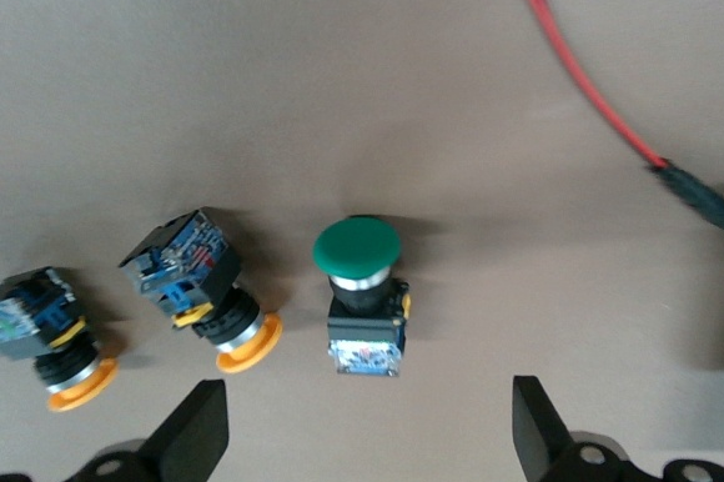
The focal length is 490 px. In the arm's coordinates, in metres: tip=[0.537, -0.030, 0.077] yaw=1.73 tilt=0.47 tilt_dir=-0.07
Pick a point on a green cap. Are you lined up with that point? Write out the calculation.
Green cap: pixel (357, 246)
Going straight down, the gripper lands at: (401, 242)
Gap right in the picture ≈ -0.017 m
Gap up in the picture ≈ 0.012 m
Picture right, in the arm's axes = (cos(yaw), sin(yaw)) = (cos(1.73), sin(1.73)) = (-0.159, 0.987)
Picture up, in the arm's axes = (-sin(yaw), cos(yaw)) = (-0.987, -0.159)
Move = gap right · picture right + gap up · picture up = -0.017 · (-0.159, 0.987) + 0.012 · (-0.987, -0.159) = (-0.009, -0.019) m
Target = tip + move = (0.537, -0.030) + (-0.009, -0.019) = (0.528, -0.049) m
Distance to move = √((-0.009)² + (-0.019)²) = 0.021 m
Lined up (within 0.02 m)? 0.021 ≥ 0.02, so no
